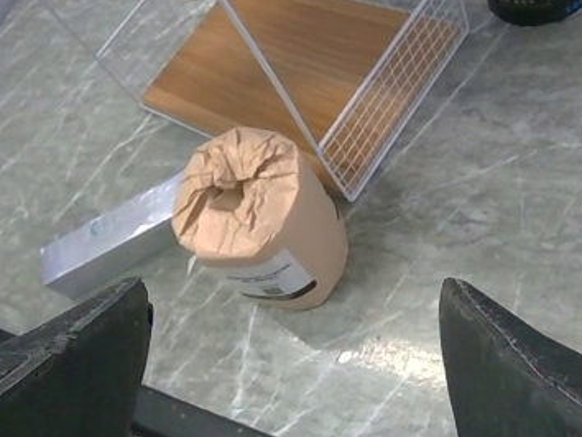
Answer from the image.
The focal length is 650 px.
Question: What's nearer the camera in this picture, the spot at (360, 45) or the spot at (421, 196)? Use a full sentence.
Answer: In the depth comparison of the spot at (360, 45) and the spot at (421, 196), the closer one is the spot at (421, 196).

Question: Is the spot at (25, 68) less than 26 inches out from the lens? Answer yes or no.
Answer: no

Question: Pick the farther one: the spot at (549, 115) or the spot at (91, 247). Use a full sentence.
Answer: Out of the spot at (549, 115) and the spot at (91, 247), the one further from the camera is the spot at (91, 247).

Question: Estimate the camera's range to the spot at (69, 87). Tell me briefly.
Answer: The spot at (69, 87) sits 31.4 inches from the camera.

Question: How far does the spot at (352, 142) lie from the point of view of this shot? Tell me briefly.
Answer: The spot at (352, 142) sits 22.3 inches from the camera.

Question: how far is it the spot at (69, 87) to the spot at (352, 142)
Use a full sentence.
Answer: The spot at (352, 142) lies at a distance from the spot at (69, 87) of about 16.1 inches.

